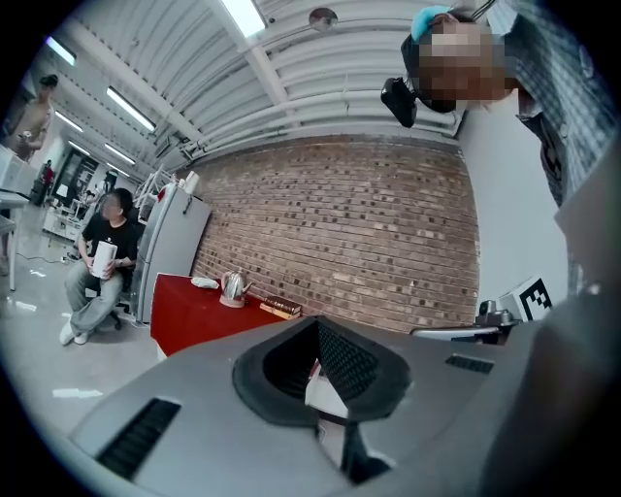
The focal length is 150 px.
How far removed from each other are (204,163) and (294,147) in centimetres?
207.5

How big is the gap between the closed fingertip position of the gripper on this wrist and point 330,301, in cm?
91.8

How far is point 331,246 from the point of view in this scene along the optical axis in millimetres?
1057

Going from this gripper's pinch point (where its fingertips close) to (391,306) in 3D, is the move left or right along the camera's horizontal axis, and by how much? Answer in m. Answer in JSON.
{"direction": "right", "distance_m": 0.503}

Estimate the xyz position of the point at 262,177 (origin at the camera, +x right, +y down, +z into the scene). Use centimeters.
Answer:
(-54.6, -77.1, 150.5)

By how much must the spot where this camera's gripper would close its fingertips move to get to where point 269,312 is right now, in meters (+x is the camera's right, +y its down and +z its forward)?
(-0.281, 0.378, 0.774)

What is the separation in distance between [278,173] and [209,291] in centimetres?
127.7

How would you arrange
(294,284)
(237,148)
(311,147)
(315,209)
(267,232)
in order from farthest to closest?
(237,148) > (311,147) > (267,232) > (315,209) > (294,284)

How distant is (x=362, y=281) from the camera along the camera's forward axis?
0.93 metres

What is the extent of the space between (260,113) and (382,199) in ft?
5.07

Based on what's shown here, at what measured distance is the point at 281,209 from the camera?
129.0 centimetres

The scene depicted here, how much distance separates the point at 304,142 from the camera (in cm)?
146.2

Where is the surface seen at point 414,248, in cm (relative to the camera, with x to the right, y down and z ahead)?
(69.5, 2.1, 86.4)

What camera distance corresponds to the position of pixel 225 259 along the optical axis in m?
1.36

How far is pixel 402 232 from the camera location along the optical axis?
0.92m

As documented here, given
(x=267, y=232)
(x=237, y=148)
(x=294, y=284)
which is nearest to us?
(x=294, y=284)

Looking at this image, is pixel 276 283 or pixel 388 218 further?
pixel 276 283

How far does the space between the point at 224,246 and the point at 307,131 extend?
1.57 meters

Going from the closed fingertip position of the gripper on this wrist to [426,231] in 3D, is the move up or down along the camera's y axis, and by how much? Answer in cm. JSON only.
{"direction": "up", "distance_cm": 15.4}

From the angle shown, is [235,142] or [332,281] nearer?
[332,281]

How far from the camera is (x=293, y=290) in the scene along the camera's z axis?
106.1 centimetres

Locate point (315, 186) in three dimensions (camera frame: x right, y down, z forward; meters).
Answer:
(0.040, -0.523, 1.239)

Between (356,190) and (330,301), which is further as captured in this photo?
(356,190)

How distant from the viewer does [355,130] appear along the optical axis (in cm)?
126.3

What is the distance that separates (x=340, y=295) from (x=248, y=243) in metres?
0.94

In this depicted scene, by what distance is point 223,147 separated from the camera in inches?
68.93

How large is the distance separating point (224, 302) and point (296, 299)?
0.49 metres
